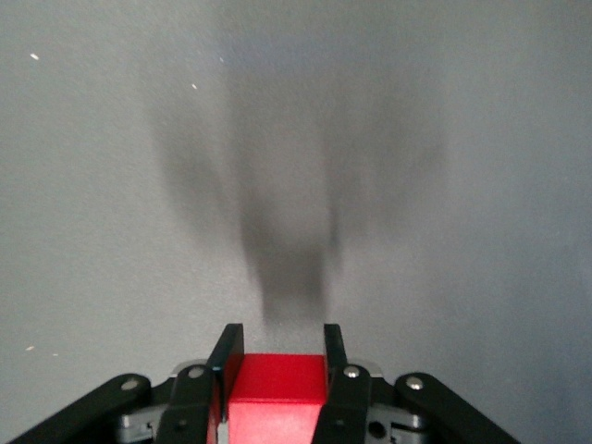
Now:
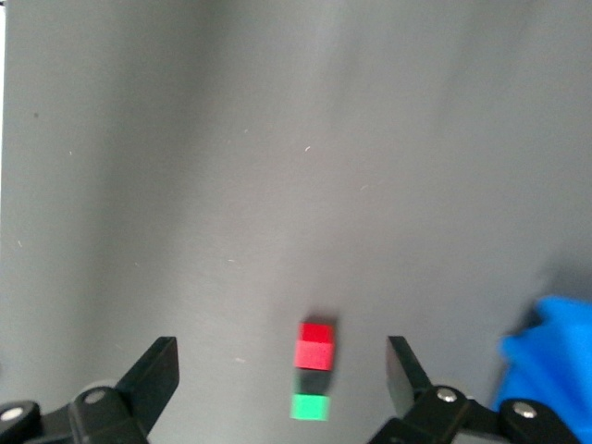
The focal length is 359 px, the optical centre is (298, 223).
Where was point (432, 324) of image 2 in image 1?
[469, 288]
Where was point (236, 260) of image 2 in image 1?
[46, 339]
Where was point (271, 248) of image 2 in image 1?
[96, 287]
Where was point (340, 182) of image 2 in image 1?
[153, 96]
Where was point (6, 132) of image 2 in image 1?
out of view
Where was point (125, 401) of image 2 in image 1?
on the gripper
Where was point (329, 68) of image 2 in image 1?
out of view
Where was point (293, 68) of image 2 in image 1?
out of view
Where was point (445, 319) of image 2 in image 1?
[488, 269]
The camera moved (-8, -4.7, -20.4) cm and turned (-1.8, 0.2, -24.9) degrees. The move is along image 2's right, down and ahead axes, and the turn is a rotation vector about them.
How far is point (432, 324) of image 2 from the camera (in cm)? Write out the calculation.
Match in image 1: (469, 288)
Lens distortion: small
Without the rotation = (469, 288) rotated by (1.8, -0.2, 24.9) degrees = (426, 342)
Parallax in y = 342 - 324 = 18 px
Pixels from centre = 342 - 223 = 119 px
Depth = (focal length * move down - pixels from centre * move ahead) / parallax = (359 * (-4.7) - 119 * (-20.4)) / 18 = (-1687.3 - (-2427.6)) / 18 = 740.3 / 18 = 41.1 cm
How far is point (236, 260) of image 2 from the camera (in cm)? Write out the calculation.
Match in image 1: (46, 339)
Lens distortion: small
Without the rotation = (46, 339) rotated by (1.8, -0.2, 24.9) degrees = (22, 211)
Parallax in x = 22 - 236 = -214 px
Pixels from centre = 22 - 298 = -276 px
Depth = (focal length * move right - pixels from centre * move ahead) / parallax = (359 * (-8) - (-276) * (-20.4)) / (-214) = (-2872 - 5630.4) / (-214) = -8502.4 / (-214) = 39.7 cm
